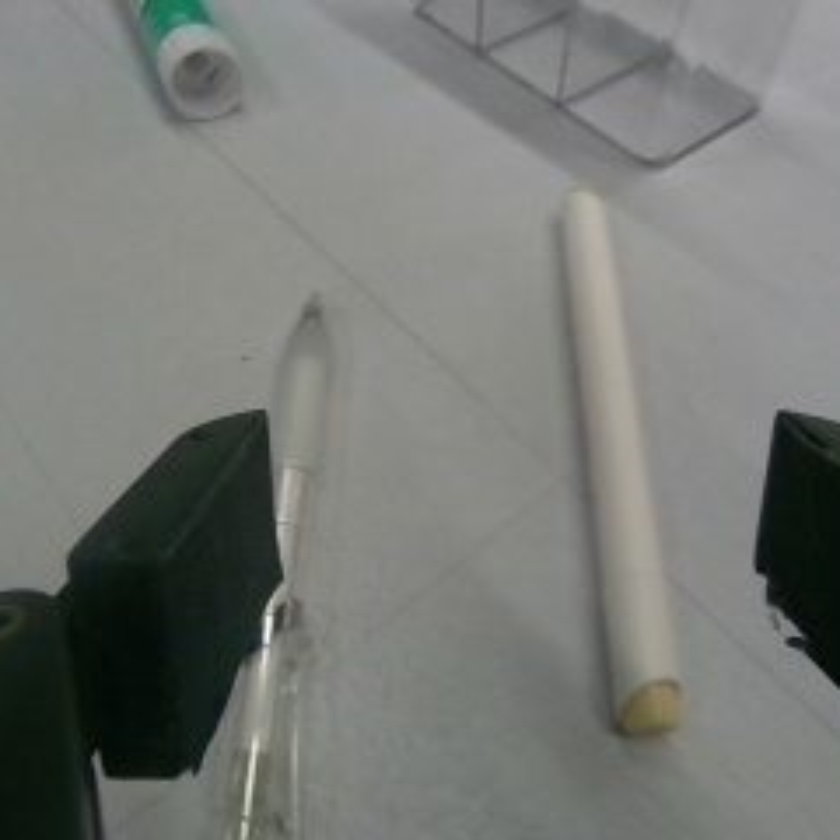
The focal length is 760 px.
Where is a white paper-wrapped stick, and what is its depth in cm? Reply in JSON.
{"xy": [628, 551], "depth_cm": 15.9}
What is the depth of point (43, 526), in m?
0.170
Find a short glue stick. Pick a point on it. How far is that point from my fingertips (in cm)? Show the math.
Where the fingertips would meet: at (510, 463), depth ≈ 11.2 cm
Short glue stick: at (201, 78), depth ≈ 24.2 cm
Forward = object depth - fingertip depth = 24.2 - 11.2 = 13.0 cm
Right of the fingertips ≈ -8.8 cm
Down from the fingertips ≈ -11.5 cm
Total distance = sqrt(forward^2 + right^2 + down^2) = sqrt(13.0^2 + (-8.8)^2 + (-11.5)^2) = 19.5 cm
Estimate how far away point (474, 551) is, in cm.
16.7
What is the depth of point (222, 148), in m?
0.243
